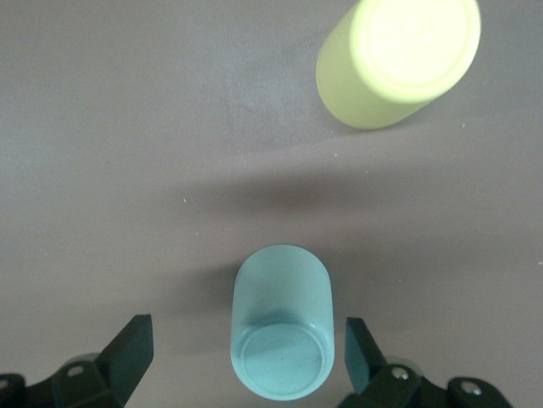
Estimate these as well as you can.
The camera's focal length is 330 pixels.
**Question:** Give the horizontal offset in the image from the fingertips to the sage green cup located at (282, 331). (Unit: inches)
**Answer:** right 0.6 in

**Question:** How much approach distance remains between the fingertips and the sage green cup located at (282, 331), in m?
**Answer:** 0.006 m

